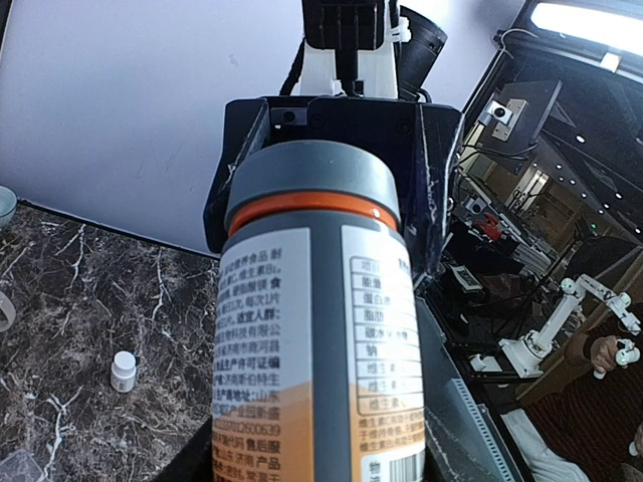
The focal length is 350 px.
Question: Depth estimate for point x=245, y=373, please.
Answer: 2.6 in

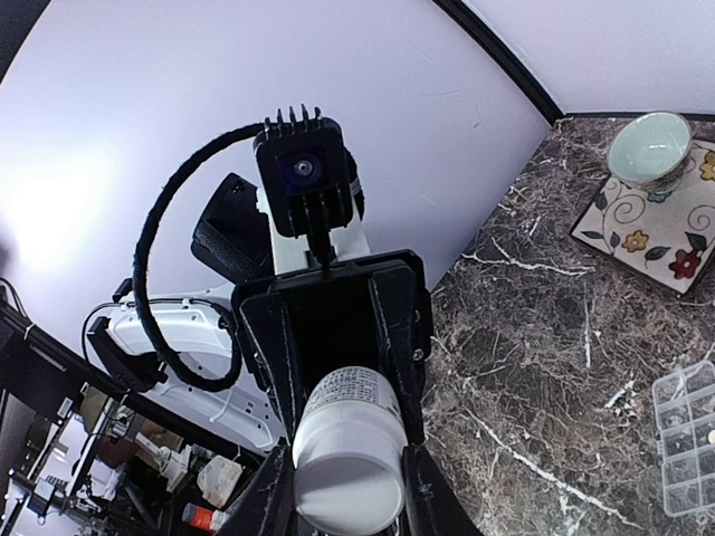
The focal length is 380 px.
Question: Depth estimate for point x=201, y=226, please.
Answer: 9.5 in

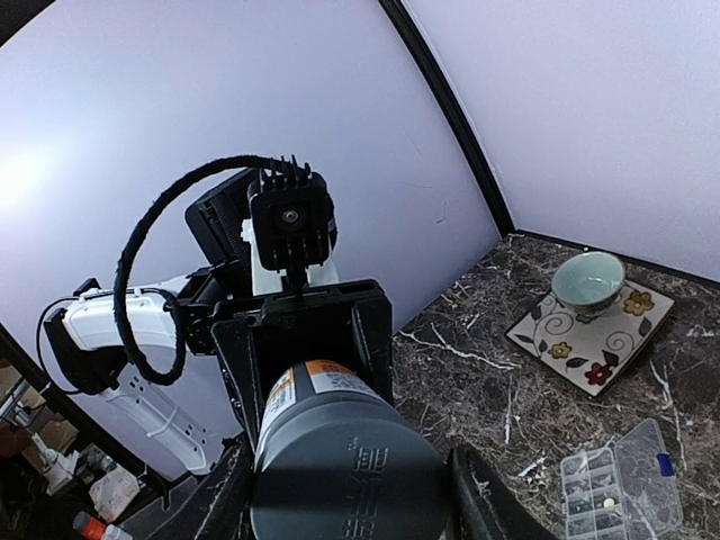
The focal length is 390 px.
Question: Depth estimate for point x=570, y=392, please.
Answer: 17.7 in

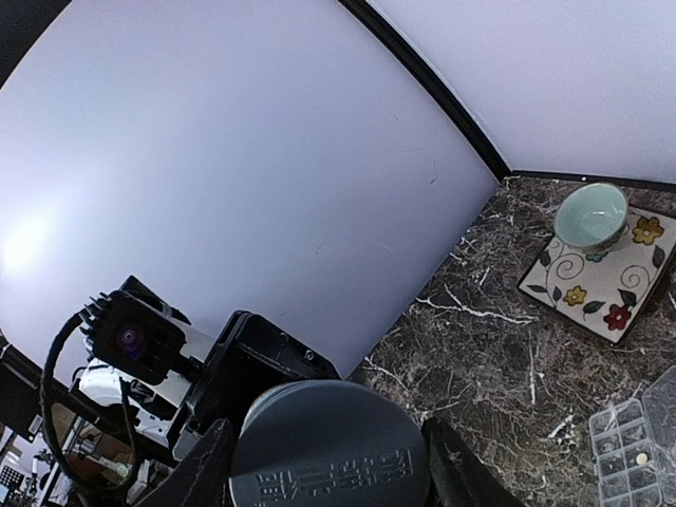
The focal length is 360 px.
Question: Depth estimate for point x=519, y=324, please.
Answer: 19.2 in

